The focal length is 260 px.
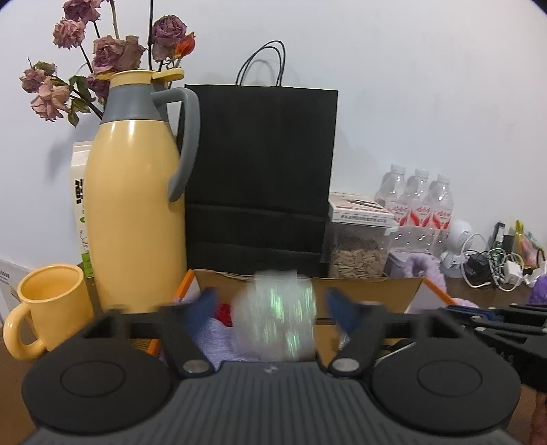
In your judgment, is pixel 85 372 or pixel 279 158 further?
pixel 279 158

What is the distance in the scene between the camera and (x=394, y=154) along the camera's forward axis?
480 mm

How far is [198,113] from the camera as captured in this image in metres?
0.239

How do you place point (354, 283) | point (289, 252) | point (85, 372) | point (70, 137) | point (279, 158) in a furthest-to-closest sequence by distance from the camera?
point (70, 137)
point (289, 252)
point (279, 158)
point (354, 283)
point (85, 372)

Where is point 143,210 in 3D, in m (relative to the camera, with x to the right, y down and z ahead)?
(-0.138, -0.020, 0.251)

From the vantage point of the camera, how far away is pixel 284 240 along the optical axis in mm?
412

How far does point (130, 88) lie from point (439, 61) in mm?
630

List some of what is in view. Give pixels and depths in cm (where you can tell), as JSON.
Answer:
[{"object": "yellow jug", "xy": [133, 212], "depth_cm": 24.6}, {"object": "brown bench", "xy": [493, 296]}]

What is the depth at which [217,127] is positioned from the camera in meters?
0.375

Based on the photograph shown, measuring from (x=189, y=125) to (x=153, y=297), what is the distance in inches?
7.98

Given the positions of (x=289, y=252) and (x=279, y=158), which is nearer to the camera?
(x=279, y=158)

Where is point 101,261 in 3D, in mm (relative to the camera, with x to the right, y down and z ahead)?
(-203, 38, 254)

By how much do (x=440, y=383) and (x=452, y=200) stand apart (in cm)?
56.6

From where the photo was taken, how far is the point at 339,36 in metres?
0.405

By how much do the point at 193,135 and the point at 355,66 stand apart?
1.286ft

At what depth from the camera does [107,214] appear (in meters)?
0.238

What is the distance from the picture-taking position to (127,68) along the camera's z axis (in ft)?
0.865

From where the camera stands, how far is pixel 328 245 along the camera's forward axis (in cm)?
44.4
